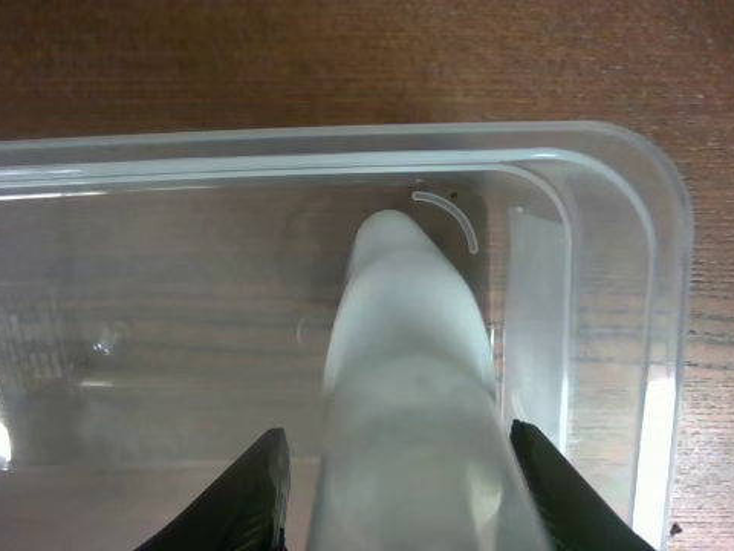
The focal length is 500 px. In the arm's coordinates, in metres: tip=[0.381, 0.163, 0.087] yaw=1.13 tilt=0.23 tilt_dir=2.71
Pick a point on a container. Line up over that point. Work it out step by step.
Container: pixel (120, 274)
Spot straight below the gripper: (381, 314)
Error right in the picture ≈ -0.099 m
Error up in the picture ≈ 0.014 m
Picture right, in the arm's axes = (cos(yaw), sin(yaw)) = (cos(1.13), sin(1.13)) = (0.427, 0.904)
Picture up, in the arm's axes = (-sin(yaw), cos(yaw)) = (-0.904, 0.427)
Move = error right × picture right + error up × picture up = -0.099 × (0.427, 0.904) + 0.014 × (-0.904, 0.427) = (-0.055, -0.084) m
Target = tip + move = (0.381, 0.163) + (-0.055, -0.084) = (0.326, 0.079) m
Distance to move = √((-0.055)² + (-0.084)²) = 0.100 m
Lined up before moving (within 0.02 m)? 0.100 ≥ 0.02, so no
